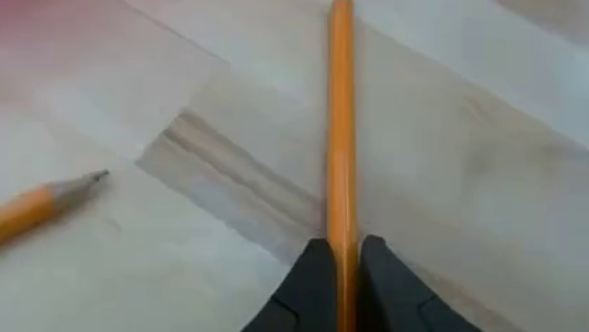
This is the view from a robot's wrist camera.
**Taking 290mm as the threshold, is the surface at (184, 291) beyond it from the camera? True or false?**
false

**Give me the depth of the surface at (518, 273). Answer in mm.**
136mm

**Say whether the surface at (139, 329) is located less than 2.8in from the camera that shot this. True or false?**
false

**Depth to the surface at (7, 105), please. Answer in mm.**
139mm

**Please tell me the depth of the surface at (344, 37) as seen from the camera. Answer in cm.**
16.0cm

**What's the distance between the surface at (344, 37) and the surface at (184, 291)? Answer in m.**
0.099m

